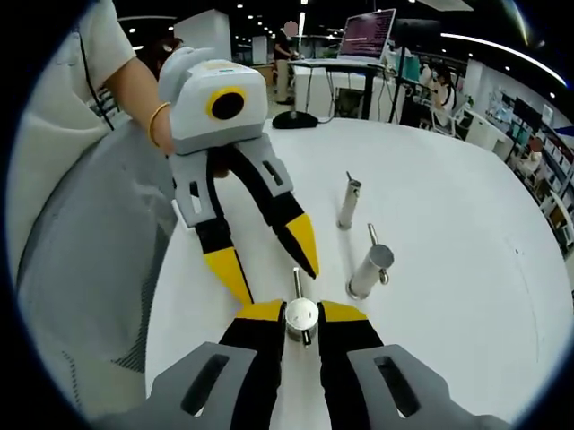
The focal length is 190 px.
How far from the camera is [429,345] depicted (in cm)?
11.9

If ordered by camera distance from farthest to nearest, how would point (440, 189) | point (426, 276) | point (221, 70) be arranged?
point (440, 189)
point (426, 276)
point (221, 70)

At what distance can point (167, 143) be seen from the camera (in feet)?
0.470

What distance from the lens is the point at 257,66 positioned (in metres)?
3.646

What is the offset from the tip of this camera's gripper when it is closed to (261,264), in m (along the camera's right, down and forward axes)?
(-0.040, -0.014, 0.064)

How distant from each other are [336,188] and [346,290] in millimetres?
151

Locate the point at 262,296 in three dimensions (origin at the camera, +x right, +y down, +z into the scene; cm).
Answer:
(-3.2, 7.3, 16.5)

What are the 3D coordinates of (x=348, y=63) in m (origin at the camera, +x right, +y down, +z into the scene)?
(0.156, -0.465, 0.409)

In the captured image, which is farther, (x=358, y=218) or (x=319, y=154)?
(x=319, y=154)

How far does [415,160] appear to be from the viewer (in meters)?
0.336

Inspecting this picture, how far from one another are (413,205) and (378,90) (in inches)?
75.70

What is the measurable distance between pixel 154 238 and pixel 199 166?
16.0 centimetres

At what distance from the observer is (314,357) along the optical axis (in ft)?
0.418

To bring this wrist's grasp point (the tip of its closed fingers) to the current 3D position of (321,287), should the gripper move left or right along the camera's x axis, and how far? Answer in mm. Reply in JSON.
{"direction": "right", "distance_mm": 20}

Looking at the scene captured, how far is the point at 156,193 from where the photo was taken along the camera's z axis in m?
0.221

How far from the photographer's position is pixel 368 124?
1.501 feet

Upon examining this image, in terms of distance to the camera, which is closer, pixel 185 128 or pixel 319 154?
pixel 185 128

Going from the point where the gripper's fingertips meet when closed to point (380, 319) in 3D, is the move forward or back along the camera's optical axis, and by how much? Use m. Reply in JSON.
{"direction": "forward", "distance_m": 0.021}

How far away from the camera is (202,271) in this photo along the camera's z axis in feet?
0.593

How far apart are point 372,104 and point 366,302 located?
2.101 meters

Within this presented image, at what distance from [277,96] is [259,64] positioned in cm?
200.3

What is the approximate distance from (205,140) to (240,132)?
0.029 meters

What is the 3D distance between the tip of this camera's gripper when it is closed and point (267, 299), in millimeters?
51

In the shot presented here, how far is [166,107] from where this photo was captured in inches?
5.76

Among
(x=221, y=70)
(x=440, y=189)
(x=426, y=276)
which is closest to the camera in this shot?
(x=221, y=70)

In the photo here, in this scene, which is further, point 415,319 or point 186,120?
point 415,319

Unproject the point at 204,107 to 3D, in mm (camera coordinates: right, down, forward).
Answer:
(-58, -70, 95)
